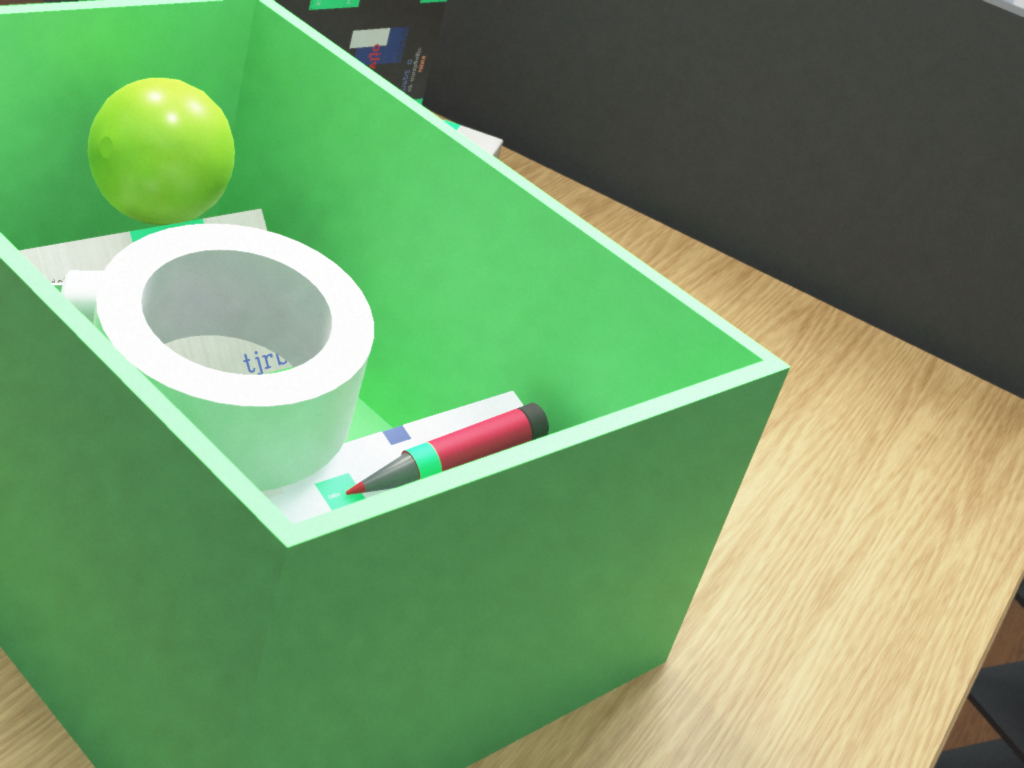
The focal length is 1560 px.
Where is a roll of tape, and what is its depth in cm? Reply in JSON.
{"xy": [254, 307], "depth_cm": 66.9}
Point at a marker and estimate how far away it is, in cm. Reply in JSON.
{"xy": [459, 448], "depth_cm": 65.9}
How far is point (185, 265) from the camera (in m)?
0.64
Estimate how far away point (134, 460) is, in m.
0.53
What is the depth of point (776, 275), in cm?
112.8
